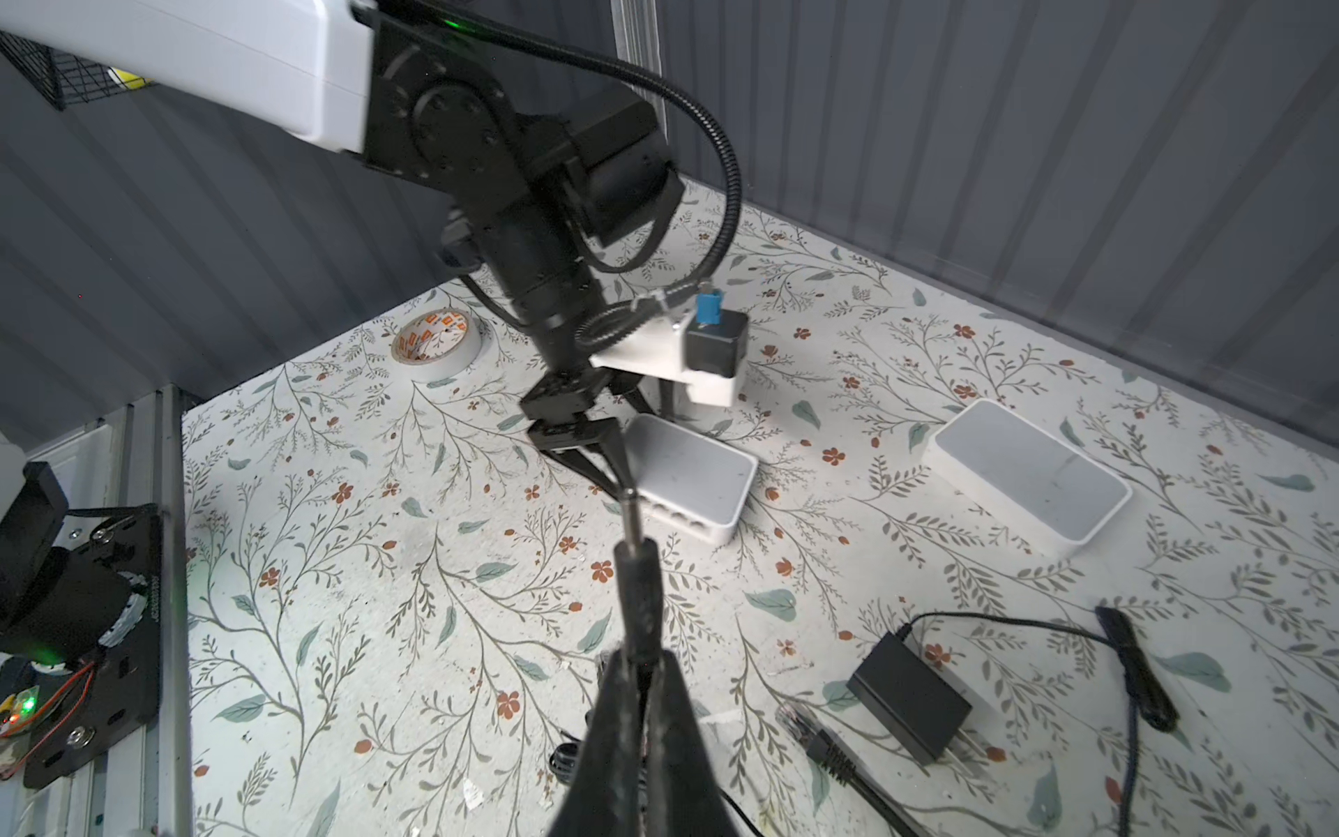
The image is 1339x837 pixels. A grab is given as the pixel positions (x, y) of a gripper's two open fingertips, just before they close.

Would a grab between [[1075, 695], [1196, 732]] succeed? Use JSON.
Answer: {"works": true}

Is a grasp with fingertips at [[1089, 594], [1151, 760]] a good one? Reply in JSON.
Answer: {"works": true}

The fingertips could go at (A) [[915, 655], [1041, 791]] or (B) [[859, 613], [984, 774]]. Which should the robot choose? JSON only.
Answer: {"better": "B", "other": "finger_hits_object"}

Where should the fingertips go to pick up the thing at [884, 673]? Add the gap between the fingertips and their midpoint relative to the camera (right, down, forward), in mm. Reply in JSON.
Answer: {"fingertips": [[864, 628], [974, 751]], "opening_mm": 71, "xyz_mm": [154, 148, 268]}

